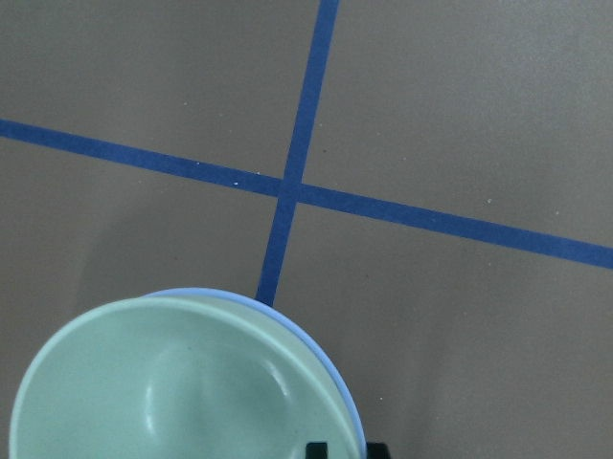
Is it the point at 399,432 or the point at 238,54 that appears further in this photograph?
the point at 238,54

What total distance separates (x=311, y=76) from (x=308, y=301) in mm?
119

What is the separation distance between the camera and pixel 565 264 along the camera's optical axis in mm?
214

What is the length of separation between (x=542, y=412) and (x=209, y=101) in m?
0.231

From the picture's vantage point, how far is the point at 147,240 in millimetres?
239

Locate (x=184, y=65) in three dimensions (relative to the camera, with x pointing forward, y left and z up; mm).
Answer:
(242, 67, 89)

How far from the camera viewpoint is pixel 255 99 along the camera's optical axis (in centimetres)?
23.7

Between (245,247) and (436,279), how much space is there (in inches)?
3.89

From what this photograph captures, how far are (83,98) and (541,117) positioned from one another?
0.244m

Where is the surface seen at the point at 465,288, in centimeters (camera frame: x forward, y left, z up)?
(21.9, -7.9, -3.0)

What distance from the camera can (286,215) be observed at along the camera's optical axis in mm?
231

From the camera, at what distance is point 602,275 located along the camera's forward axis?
21.2cm

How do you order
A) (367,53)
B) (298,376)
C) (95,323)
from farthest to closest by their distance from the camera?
(367,53)
(298,376)
(95,323)

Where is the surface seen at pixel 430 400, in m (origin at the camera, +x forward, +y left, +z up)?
(0.218, -0.061, -0.085)

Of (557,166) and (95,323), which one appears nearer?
(95,323)

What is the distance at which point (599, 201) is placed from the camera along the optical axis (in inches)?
8.43

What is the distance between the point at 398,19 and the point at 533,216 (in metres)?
0.122

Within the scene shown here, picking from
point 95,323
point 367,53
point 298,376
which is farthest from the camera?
point 367,53

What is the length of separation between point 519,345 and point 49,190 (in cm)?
26.1

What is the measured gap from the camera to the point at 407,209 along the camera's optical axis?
0.224 m

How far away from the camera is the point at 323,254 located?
0.228 meters

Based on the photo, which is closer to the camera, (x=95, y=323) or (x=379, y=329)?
(x=95, y=323)

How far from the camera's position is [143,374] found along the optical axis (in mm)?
202
